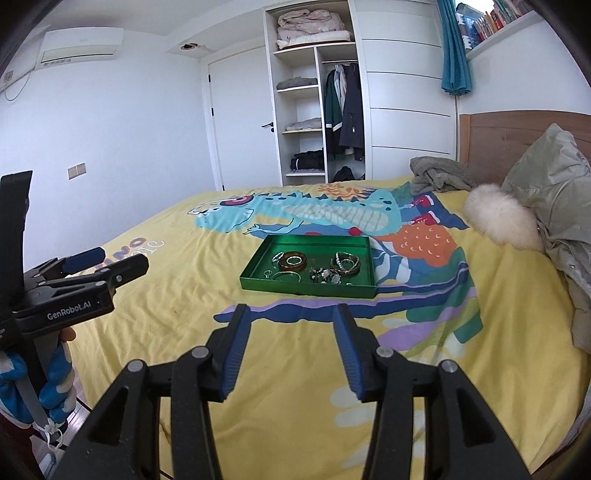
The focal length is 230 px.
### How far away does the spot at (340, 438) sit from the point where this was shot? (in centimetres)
21.0

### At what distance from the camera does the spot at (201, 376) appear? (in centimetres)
7.2

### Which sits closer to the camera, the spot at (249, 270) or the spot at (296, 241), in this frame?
spot at (249, 270)

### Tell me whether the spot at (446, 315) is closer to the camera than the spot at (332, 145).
Yes.

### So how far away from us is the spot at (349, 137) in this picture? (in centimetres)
153.2

